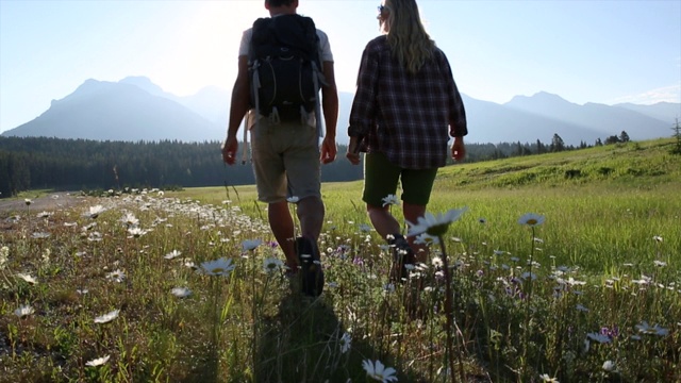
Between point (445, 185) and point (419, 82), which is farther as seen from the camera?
point (445, 185)

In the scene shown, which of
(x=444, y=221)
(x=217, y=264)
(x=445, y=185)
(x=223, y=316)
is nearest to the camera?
(x=444, y=221)

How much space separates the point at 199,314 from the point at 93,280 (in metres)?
1.45

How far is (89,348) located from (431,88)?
3.05m

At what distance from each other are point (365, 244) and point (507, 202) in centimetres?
612

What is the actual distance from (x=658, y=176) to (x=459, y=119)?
15.3 m

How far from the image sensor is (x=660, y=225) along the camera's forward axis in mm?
6141

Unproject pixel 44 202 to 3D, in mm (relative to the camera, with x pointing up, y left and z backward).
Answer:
(-470, 12475, -22109)

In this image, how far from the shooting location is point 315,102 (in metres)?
3.90

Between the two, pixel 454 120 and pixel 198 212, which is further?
pixel 198 212

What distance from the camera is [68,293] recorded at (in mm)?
3393

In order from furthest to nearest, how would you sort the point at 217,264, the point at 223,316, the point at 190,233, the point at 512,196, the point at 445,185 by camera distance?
the point at 445,185, the point at 512,196, the point at 190,233, the point at 223,316, the point at 217,264

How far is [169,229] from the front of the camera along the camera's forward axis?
20.5 ft

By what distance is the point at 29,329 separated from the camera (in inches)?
104

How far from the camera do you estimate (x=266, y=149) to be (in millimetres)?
4086

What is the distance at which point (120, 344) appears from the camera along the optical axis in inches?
89.5

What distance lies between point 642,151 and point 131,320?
972 inches

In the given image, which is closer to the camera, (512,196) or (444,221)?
(444,221)

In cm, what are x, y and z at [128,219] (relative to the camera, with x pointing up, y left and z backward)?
(-19, 140, -347)

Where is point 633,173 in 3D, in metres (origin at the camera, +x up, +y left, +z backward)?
(0.59, -9.78, -17.53)

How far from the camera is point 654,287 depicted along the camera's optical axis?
330 cm

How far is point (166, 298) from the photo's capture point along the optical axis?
10.7ft

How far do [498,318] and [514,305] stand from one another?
9.8 inches
